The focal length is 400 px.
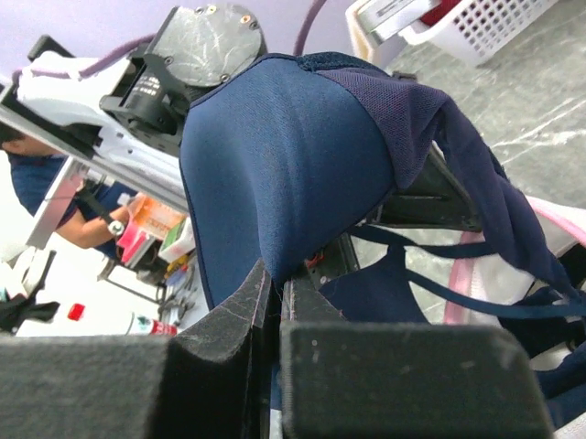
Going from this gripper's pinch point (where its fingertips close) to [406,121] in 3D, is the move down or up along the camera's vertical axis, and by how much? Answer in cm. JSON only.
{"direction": "up", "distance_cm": 4.9}

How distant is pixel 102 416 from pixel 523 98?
0.510 meters

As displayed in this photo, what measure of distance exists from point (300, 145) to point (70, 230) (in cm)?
162.1

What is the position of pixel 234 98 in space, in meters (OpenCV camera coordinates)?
(-0.019, -0.040, 0.132)

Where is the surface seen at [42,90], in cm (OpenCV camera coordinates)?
(-24.1, -12.4, 38.2)

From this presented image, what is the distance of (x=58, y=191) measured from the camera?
916 millimetres

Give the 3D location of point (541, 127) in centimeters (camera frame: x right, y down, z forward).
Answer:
(25.5, -9.4, 39.8)

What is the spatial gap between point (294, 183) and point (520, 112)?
414mm

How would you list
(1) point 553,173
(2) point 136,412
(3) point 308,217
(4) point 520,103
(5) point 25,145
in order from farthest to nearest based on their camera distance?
(5) point 25,145 > (4) point 520,103 > (1) point 553,173 > (3) point 308,217 > (2) point 136,412

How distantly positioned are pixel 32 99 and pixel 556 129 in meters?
0.520

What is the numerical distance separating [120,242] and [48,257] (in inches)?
71.50

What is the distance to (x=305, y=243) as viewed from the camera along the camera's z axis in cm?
12.0

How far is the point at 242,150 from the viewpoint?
129mm

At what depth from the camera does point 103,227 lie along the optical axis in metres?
1.469

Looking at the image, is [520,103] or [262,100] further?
[520,103]

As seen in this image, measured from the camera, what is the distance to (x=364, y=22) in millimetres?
225

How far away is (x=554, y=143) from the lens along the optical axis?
1.243ft

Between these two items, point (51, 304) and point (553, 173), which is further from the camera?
point (51, 304)

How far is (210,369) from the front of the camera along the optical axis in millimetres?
44

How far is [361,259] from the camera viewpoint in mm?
521

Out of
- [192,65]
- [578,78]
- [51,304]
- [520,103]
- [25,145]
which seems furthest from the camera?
[51,304]

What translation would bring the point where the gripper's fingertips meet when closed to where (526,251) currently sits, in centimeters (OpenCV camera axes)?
(11.7, -0.2, 4.1)

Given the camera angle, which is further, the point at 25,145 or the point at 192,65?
the point at 25,145

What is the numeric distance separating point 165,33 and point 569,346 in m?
0.330

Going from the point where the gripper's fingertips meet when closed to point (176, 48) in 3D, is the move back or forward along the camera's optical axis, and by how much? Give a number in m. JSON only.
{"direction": "forward", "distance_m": 0.066}

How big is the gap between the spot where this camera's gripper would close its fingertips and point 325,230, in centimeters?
3.2

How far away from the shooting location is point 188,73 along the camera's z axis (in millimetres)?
210
